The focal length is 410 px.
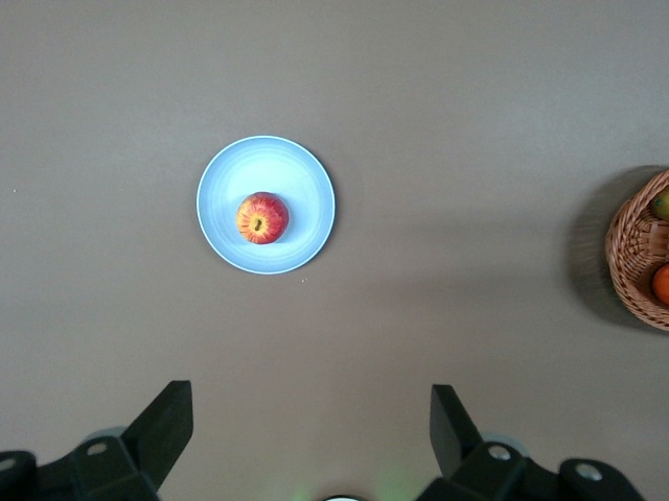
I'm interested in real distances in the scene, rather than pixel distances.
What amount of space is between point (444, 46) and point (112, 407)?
76.9 cm

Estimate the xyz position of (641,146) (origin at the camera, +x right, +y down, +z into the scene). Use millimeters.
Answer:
(441, -158, 584)

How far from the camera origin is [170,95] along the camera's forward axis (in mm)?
581

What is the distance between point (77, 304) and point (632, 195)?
870mm

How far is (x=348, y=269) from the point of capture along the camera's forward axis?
0.624m

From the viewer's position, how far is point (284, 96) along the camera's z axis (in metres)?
0.579

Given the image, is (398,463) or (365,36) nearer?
(365,36)

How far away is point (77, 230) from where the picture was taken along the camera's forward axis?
0.619 m

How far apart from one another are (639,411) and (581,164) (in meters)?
0.420

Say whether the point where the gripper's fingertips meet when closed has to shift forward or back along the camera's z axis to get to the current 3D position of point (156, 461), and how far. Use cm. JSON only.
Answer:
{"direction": "back", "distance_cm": 4.3}

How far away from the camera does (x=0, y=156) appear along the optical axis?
600mm

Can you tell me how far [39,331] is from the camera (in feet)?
2.130

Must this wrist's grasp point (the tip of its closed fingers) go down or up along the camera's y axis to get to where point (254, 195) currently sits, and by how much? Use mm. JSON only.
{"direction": "up", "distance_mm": 143}

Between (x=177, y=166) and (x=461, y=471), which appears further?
(x=177, y=166)

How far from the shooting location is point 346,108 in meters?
0.581

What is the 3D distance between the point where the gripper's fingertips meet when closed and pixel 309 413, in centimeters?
54.5

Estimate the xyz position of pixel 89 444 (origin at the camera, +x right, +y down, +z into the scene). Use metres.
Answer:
(-0.065, 0.049, 0.104)

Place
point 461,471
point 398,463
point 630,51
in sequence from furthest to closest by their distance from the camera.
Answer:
1. point 398,463
2. point 630,51
3. point 461,471

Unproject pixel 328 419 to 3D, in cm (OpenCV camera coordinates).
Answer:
(-1.5, 27.3, 67.0)

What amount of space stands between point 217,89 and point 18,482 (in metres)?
0.574

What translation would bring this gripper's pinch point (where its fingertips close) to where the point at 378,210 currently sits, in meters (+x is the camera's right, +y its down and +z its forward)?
(0.072, -0.129, 0.442)

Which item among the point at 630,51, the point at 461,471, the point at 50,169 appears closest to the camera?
the point at 461,471

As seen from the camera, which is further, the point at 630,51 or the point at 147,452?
the point at 630,51

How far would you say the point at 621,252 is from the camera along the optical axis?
54.7 cm

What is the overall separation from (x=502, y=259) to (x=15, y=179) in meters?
0.748

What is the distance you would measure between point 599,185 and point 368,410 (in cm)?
49.9

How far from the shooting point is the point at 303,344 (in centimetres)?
64.7
